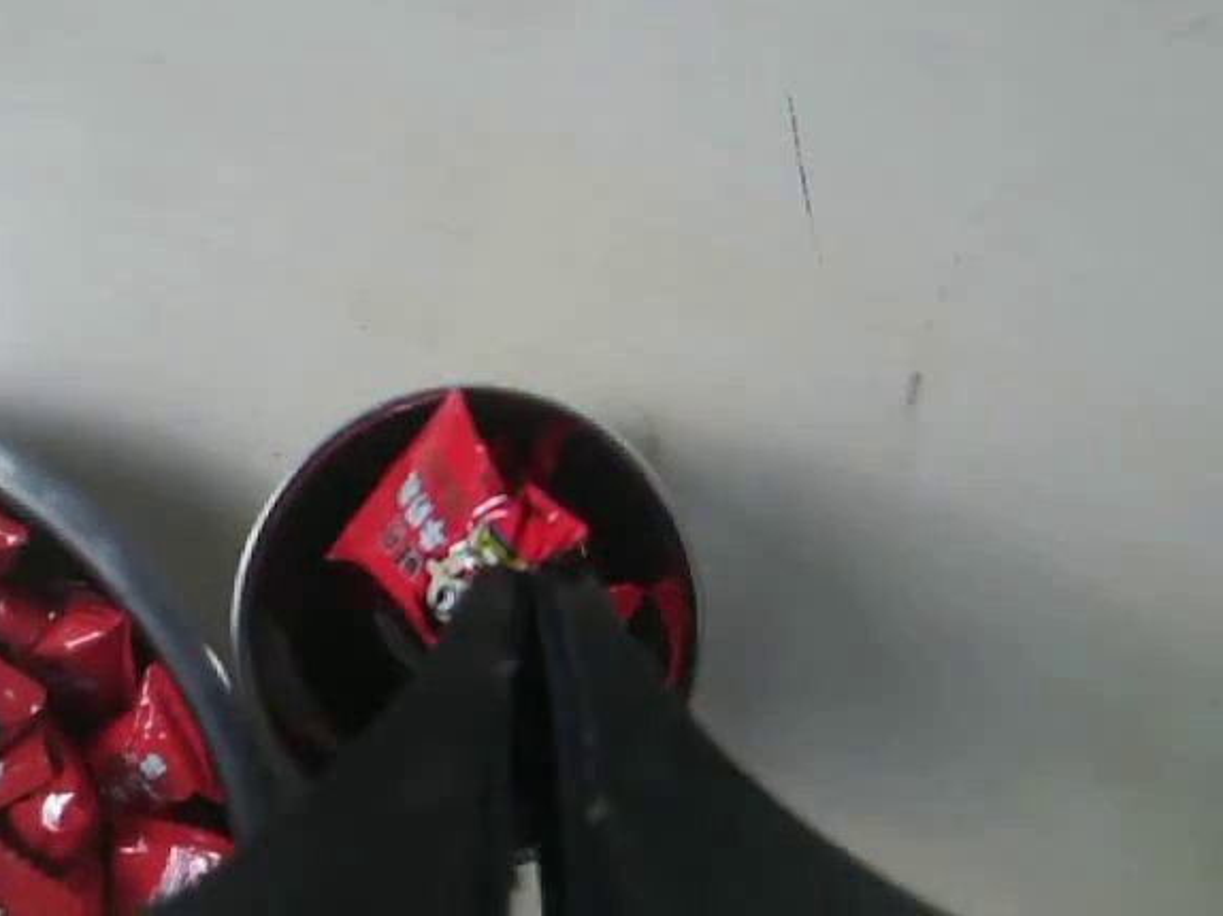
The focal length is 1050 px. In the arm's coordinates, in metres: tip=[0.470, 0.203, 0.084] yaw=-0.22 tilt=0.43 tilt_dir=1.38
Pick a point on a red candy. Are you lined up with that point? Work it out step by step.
Red candy: pixel (160, 857)
Going straight down, the gripper lands at: (533, 542)
Offset right in the image: about -0.069 m
Offset up in the image: about -0.057 m
Image right, in the arm's axes = (cos(yaw), sin(yaw)) = (cos(-0.22), sin(-0.22)) = (0.976, -0.218)
Image up, in the arm's axes = (-sin(yaw), cos(yaw)) = (0.218, 0.976)
Move = offset right * image right + offset up * image up = -0.069 * (0.976, -0.218) + (-0.057) * (0.218, 0.976) = (-0.080, -0.041) m
New position = tip + move = (0.470, 0.203) + (-0.080, -0.041) = (0.390, 0.162) m
Distance to move = sqrt((-0.080)^2 + (-0.041)^2) = 0.090 m
Lined up (within 0.02 m)? 0.090 >= 0.02, so no
